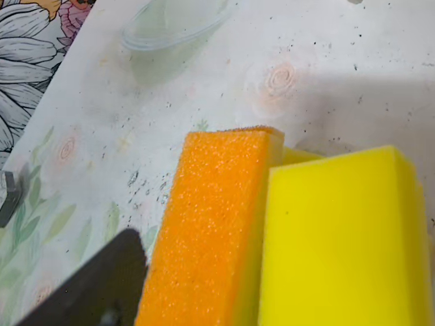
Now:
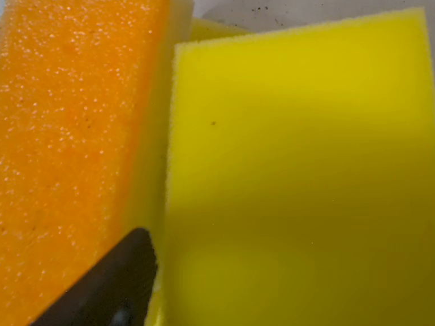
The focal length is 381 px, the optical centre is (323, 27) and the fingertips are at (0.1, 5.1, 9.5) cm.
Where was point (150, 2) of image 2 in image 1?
[258, 143]
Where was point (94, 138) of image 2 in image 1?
[226, 225]
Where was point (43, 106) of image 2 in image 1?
[200, 206]
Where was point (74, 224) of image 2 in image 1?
[214, 278]
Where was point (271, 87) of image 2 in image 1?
[317, 190]
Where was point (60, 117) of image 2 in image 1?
[209, 213]
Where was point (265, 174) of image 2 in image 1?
[313, 240]
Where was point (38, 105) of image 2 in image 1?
[198, 206]
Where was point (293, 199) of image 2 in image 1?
[327, 255]
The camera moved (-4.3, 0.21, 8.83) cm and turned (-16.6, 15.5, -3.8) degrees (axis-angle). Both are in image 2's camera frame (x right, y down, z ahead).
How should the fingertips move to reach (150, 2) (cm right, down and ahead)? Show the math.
In image 1: (258, 143)
Lens distortion: small, but non-square pixels can throw off triangulation
Depth ≈ 13.2 cm
Right of the camera = (x − centre x) × depth / focal length = (150 − 323) × 13.2 / 381 = -6.0 cm
Down from the camera = (y − centre y) × depth / focal length = (2 − 27) × 13.2 / 381 = -0.9 cm
Offset = (right, down, depth) − fingertips = (-6.0, -0.9, 13.2) − (0.1, 5.1, 9.5) = (-6.1, -6.0, 3.7) cm
Would the fingertips close on that exact spot? no
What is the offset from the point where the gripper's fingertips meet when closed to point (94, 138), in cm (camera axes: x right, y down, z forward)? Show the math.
In image 1: (226, 225)
Lens distortion: small, but non-square pixels can throw off triangulation
Depth ≈ 12.4 cm
Right of the camera ≈ -7.4 cm
Down from the camera ≈ 3.4 cm
Offset = (right, down, depth) − fingertips = (-7.4, 3.4, 12.4) − (0.1, 5.1, 9.5) = (-7.5, -1.7, 2.9) cm
Would the fingertips close on that exact spot? no
